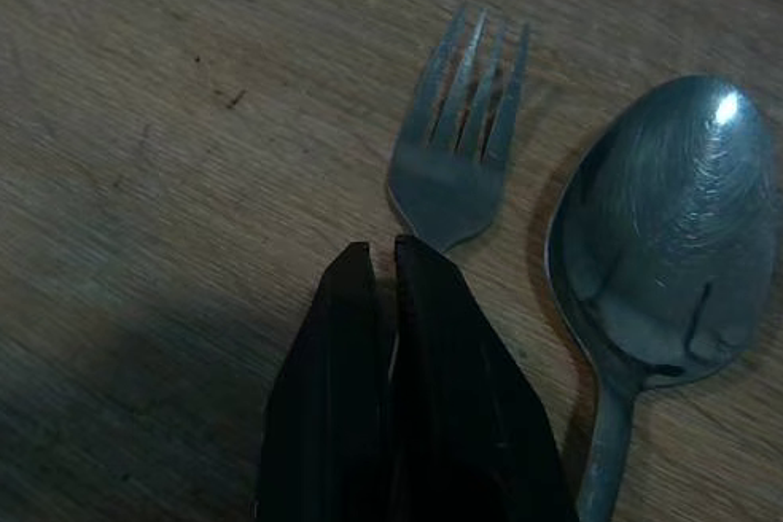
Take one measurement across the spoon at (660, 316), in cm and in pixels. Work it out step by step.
Real size ≈ 3.2 cm
Edge pixels: (569, 327), (765, 304)
Size in the image = sqrt((765 - 569)^2 + (327 - 304)^2) = 197 px
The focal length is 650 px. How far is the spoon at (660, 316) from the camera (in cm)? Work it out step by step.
Distance = focal length * real size / size in the image = 650 * 3.2 / 197 = 10.6 cm
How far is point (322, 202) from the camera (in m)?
0.118
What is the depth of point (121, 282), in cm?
10.6
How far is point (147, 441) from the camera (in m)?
0.093
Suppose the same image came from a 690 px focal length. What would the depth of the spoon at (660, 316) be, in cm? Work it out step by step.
Distance = focal length * real size / size in the image = 690 * 3.2 / 197 = 11.2 cm
